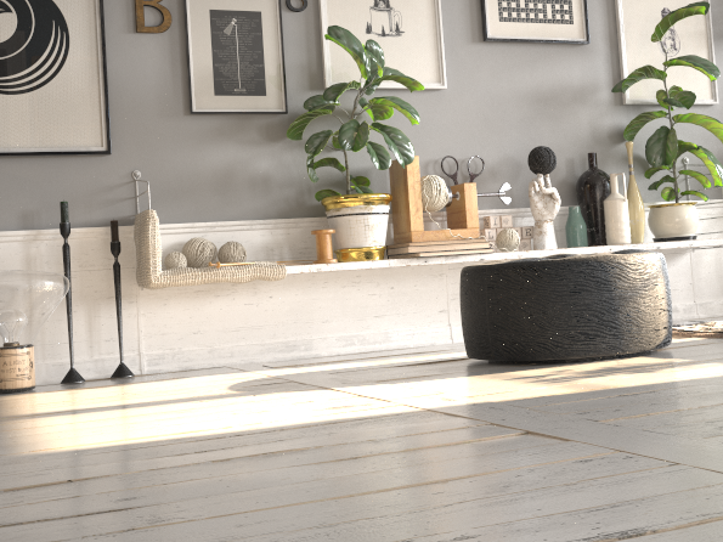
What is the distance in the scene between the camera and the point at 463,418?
7.67ft

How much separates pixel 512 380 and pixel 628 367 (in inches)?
14.9

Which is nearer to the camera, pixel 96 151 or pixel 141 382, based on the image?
pixel 141 382

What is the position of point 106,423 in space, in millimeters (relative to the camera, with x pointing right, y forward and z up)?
(-642, 2797, -383)

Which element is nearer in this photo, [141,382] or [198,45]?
[141,382]

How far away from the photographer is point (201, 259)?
4.36 metres

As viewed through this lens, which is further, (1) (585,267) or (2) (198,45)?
(2) (198,45)

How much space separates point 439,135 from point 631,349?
70.5 inches

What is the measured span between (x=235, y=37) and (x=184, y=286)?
1.12 metres

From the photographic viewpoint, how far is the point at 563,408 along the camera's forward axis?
237 cm

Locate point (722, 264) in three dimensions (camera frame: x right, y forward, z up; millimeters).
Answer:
(1860, 5432, 32)

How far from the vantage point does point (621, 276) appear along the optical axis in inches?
134

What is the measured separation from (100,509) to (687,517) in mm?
869

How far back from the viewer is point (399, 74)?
452 centimetres

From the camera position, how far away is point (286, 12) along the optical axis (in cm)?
466

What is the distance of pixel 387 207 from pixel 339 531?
3.15m

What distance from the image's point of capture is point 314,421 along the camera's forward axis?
250cm

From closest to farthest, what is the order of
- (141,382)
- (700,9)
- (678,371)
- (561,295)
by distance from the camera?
(678,371) → (561,295) → (141,382) → (700,9)

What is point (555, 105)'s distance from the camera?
5.12m

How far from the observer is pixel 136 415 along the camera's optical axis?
2927mm

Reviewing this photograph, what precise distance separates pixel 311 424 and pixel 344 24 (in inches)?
106

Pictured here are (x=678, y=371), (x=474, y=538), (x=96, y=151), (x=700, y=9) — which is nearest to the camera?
(x=474, y=538)

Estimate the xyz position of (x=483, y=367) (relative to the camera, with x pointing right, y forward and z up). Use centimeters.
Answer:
(40, 352, -32)
